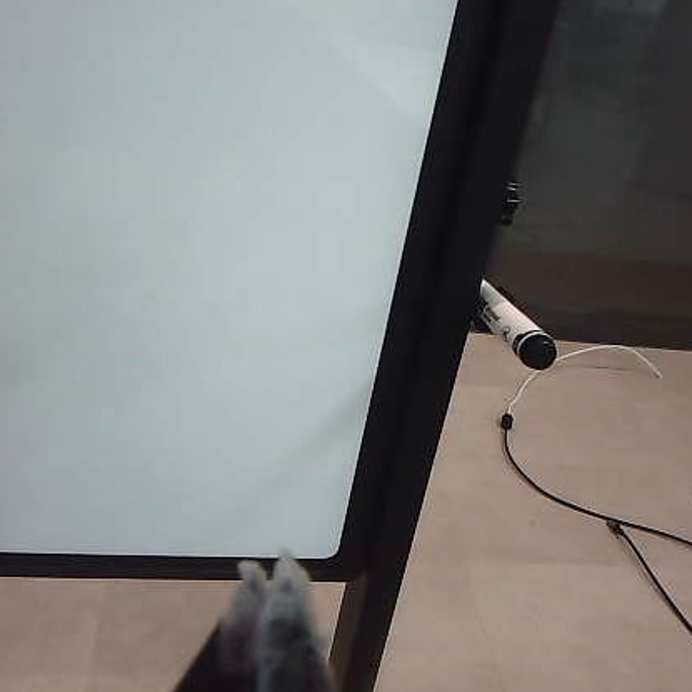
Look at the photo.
fingertips to the whiteboard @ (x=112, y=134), forward component along the approach axis only, in m? A rough figure will do. Format: JSON
Answer: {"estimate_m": 0.25}
Where is the whiteboard left-right relative to the gripper fingers, and how far, in m? A rough figure will do. Format: JSON Positive means left.
Answer: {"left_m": 0.09}
